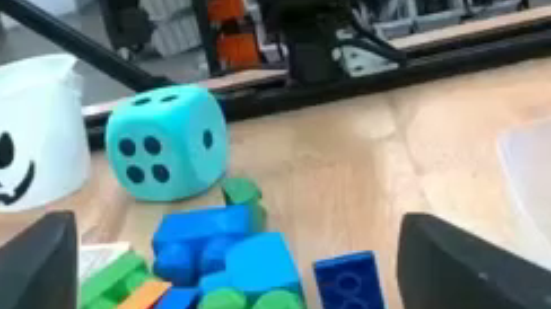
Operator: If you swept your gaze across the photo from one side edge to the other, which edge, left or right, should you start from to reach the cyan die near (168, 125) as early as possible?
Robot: Left
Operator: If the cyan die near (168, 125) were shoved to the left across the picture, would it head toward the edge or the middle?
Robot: The edge
